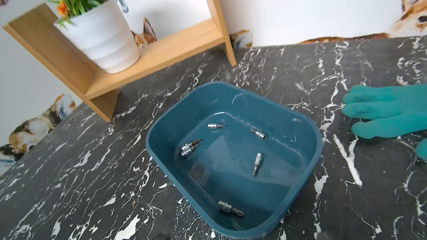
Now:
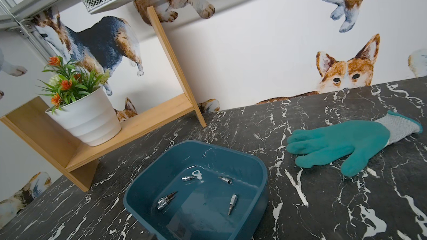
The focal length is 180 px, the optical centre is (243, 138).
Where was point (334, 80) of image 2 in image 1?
[419, 19]
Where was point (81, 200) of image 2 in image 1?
[104, 130]
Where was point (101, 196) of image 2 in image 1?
[124, 129]
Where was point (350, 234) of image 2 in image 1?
[416, 233]
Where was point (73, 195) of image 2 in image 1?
[96, 124]
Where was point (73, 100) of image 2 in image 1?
[83, 12]
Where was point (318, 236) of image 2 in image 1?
[372, 225]
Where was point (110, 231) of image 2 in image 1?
[134, 169]
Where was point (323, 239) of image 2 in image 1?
[378, 231]
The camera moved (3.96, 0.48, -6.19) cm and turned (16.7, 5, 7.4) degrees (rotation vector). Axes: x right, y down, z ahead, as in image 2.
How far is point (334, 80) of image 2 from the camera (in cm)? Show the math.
Match in image 1: (419, 19)
Lens distortion: small, but non-square pixels can throw off triangulation
Estimated depth ≈ 52.2 cm
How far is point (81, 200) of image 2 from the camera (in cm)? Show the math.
Match in image 1: (104, 130)
Lens distortion: small, but non-square pixels can throw off triangulation
Estimated depth ≈ 46.3 cm
